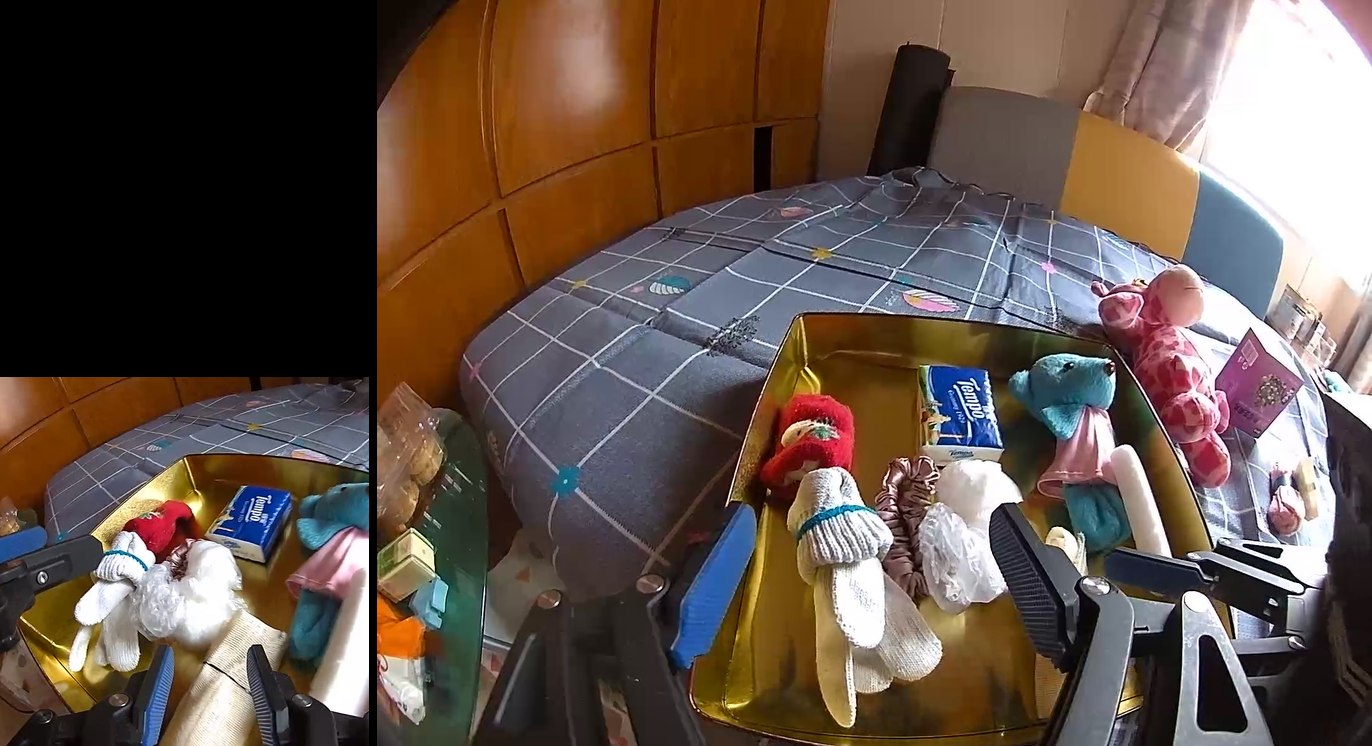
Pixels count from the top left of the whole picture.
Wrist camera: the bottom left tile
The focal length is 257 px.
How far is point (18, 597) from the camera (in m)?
0.073
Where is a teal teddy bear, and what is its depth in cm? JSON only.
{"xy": [344, 525], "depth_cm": 16.0}
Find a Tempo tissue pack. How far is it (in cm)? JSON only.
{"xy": [251, 519], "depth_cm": 20.8}
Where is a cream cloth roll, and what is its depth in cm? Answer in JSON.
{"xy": [215, 713], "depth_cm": 12.6}
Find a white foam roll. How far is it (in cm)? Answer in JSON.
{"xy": [366, 646], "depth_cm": 11.2}
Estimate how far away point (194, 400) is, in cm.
81.9
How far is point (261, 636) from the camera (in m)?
0.146
